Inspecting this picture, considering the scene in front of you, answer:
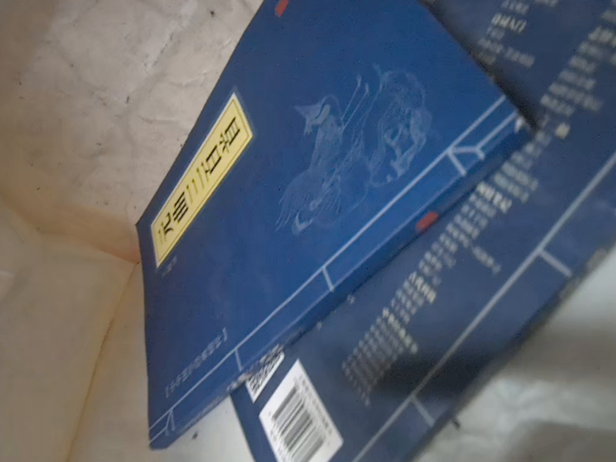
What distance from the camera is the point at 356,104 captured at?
14.8 cm

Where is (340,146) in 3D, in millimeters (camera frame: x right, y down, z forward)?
(12, -28, 149)

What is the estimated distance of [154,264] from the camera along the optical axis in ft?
0.755

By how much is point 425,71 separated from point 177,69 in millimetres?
150

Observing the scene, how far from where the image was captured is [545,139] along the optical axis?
0.354 ft

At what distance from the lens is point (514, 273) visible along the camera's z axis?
10.6 cm

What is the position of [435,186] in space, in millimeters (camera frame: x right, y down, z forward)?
(36, -11, 116)

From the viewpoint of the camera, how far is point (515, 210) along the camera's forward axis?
0.358 feet

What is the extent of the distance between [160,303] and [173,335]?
25 mm

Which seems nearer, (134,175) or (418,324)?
(418,324)

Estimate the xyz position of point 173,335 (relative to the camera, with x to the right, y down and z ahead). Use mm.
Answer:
(-66, 49, 196)

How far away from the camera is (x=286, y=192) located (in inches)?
6.45

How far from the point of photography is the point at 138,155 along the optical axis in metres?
0.249

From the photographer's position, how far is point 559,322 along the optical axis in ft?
0.336

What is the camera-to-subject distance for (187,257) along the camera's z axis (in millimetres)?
207

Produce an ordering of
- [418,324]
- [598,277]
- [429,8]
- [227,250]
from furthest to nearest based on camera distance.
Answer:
[227,250], [429,8], [418,324], [598,277]

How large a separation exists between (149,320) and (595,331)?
0.200 m

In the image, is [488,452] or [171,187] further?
[171,187]

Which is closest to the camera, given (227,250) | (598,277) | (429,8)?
(598,277)

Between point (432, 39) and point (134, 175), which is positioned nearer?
point (432, 39)

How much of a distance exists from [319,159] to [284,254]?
0.118 feet

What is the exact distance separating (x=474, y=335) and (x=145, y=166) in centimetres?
21.3

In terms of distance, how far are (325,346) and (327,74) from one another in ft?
0.320
